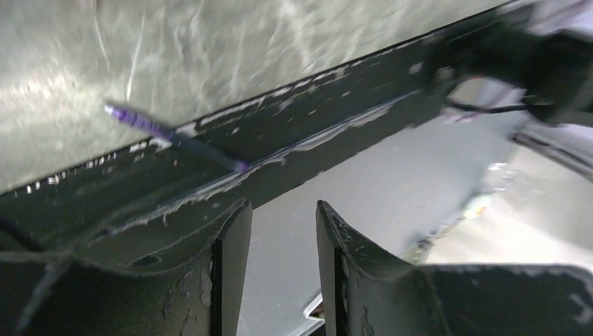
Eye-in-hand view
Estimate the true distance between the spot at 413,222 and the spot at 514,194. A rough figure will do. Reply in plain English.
Straight-line distance, the spot at 413,222 to the spot at 514,194: 28 cm.
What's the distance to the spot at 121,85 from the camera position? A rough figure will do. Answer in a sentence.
The depth of the spot at 121,85 is 19 cm.
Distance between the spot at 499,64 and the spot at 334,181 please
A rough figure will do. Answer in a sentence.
Going straight from the spot at 499,64 to the spot at 334,181 covers 24 cm.
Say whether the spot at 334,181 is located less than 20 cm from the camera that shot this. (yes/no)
no
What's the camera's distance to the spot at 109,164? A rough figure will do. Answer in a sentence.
The range from the camera to the spot at 109,164 is 21 cm.
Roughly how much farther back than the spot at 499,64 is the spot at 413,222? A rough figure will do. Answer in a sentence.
Along the optical axis, the spot at 413,222 is offset behind the spot at 499,64 by 26 cm.
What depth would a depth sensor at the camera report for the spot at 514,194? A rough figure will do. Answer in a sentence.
Looking through the camera, the spot at 514,194 is about 69 cm away.
